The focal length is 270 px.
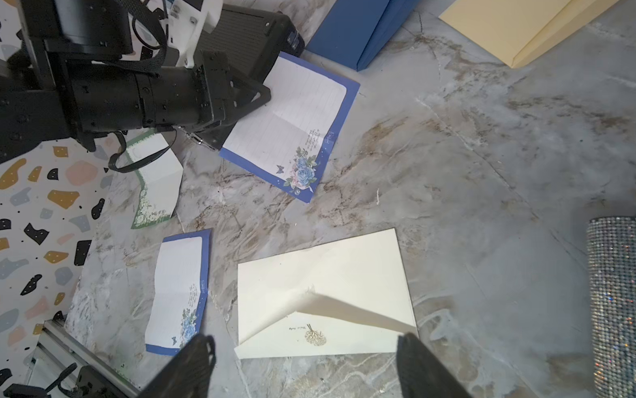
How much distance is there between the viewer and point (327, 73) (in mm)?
371

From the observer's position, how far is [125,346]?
1.463ft

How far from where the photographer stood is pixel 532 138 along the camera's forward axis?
10.36 inches

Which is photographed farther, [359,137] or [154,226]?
[154,226]

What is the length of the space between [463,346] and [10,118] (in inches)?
15.54

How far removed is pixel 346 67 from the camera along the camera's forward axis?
381 mm

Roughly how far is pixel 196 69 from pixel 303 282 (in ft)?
0.818

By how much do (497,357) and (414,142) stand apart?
20.1cm

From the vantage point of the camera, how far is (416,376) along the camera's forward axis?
0.082 meters

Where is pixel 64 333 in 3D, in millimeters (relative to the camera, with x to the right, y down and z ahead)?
(-515, 255, 536)

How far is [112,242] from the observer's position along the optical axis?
540 mm

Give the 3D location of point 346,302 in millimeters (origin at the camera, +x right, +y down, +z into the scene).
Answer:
(30, 104, 300)

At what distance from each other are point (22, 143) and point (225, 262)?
0.822ft

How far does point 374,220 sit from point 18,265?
731 mm

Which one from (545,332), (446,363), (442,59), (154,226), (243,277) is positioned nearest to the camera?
(545,332)

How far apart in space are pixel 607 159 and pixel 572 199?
40mm

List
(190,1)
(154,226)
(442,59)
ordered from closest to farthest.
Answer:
(190,1) → (442,59) → (154,226)

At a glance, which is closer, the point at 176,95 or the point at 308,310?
the point at 176,95

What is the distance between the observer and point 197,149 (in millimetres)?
488

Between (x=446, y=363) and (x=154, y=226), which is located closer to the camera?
(x=446, y=363)

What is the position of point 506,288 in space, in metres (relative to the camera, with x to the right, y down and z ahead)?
(0.162, 0.071, 0.245)

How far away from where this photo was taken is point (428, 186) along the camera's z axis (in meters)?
0.294

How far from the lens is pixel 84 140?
232 millimetres
